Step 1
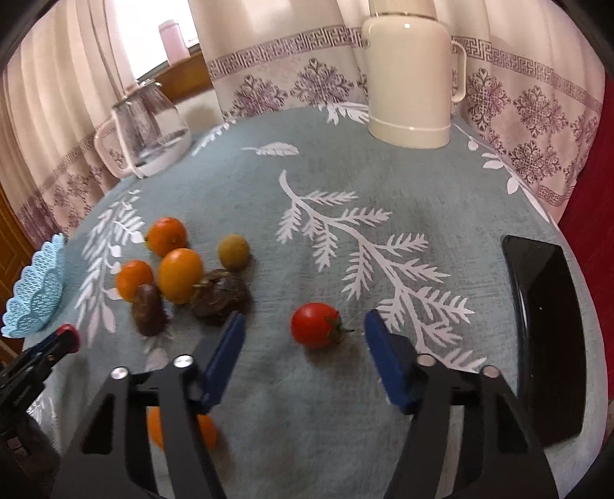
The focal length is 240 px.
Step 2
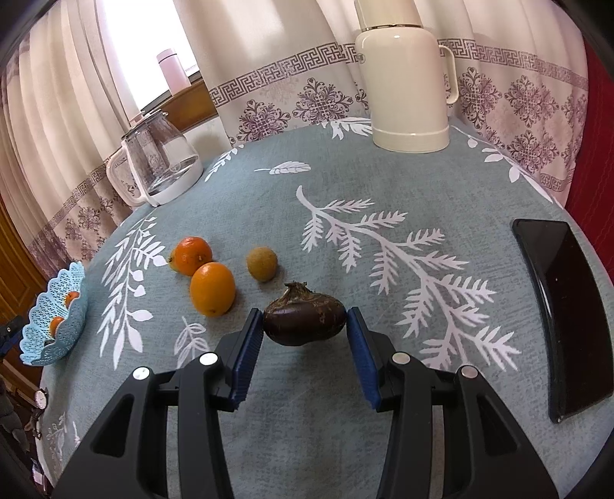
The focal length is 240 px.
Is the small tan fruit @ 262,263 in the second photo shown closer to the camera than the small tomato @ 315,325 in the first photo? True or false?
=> false
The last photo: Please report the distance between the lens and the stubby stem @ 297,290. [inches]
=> 4.6 inches
